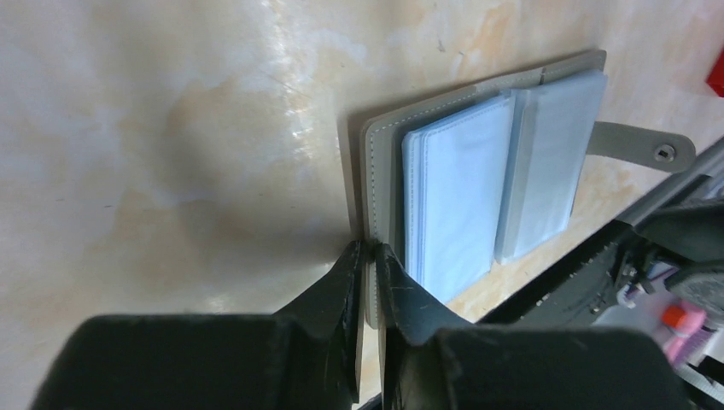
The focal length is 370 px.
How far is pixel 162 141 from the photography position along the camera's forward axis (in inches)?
3.72

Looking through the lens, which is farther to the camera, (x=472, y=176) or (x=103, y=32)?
(x=472, y=176)

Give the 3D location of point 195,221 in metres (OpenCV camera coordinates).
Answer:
(-0.051, 0.005, 0.108)

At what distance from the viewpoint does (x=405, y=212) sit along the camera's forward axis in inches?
5.64

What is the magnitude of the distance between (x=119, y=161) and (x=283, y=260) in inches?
2.37

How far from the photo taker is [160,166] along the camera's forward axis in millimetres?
97

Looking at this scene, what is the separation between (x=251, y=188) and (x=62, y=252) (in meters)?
0.049

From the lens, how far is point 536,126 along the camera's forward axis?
0.163 metres

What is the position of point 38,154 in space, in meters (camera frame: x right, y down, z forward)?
(-0.073, -0.011, 0.081)

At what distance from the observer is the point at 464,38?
14.0 cm

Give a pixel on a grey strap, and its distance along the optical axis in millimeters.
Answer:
(640, 145), 197 millimeters

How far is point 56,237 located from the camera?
3.52 inches

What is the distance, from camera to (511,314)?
0.286 m

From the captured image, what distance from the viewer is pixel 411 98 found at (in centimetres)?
13.7

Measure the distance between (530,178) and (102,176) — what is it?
16.7 centimetres

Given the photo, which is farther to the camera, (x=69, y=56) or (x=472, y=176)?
(x=472, y=176)

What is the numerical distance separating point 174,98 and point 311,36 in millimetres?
41
